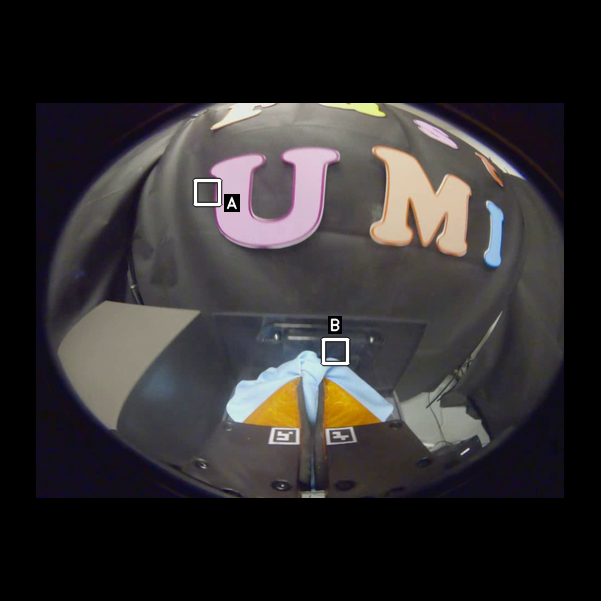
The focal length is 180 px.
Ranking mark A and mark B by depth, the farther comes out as mark A.
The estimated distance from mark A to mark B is 51.6 cm.
